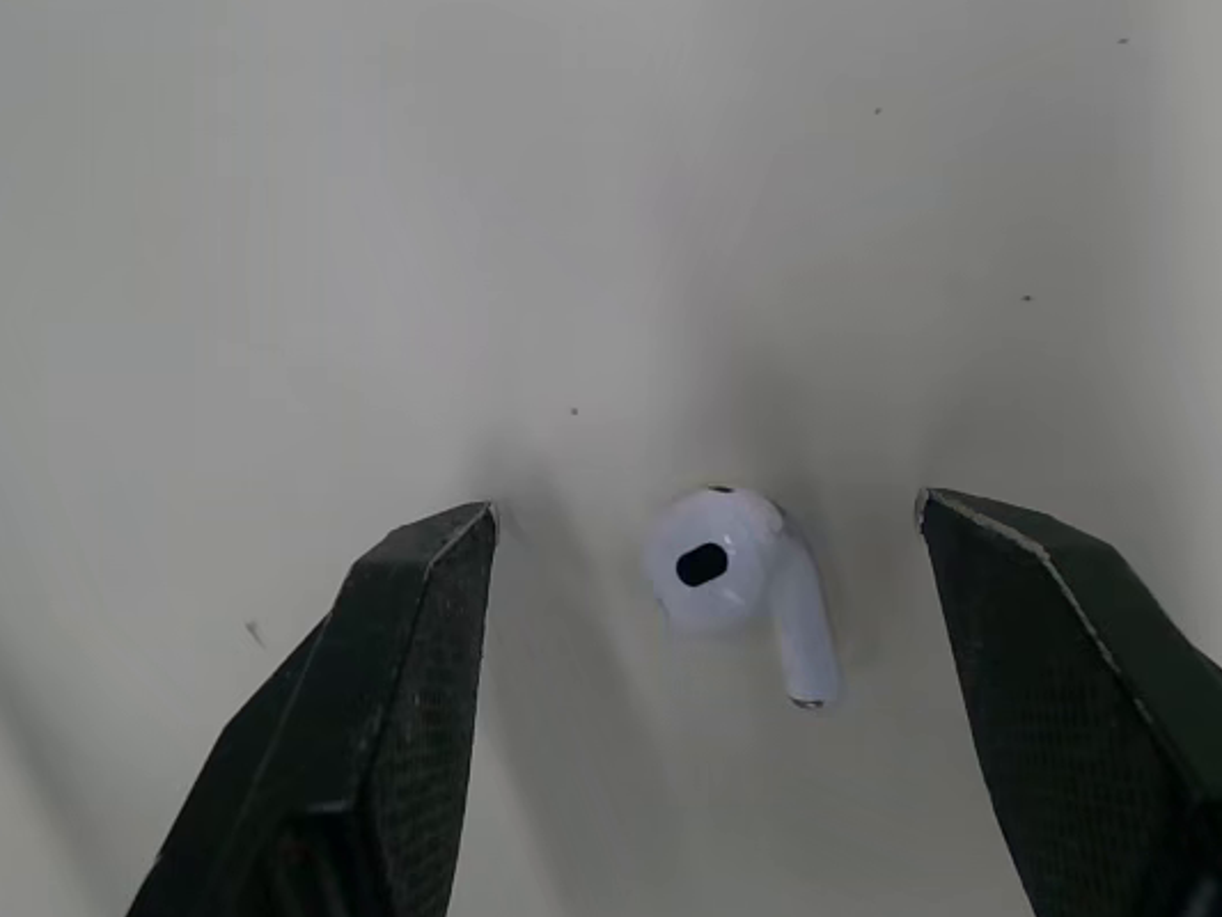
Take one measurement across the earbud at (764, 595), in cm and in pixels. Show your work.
Real size ≈ 1.6 cm
Opposite edges: (698, 632), (814, 568)
Size in the image = sqrt((814 - 698)^2 + (632 - 568)^2) = 132 px
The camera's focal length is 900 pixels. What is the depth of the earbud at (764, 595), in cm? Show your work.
Distance = focal length * real size / size in the image = 900 * 1.6 / 132 = 10.9 cm
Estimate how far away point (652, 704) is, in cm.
11.3
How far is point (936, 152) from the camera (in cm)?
9.8
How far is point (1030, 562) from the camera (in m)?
0.077
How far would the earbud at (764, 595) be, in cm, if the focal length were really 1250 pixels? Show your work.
Distance = focal length * real size / size in the image = 1250 * 1.6 / 132 = 15.2 cm
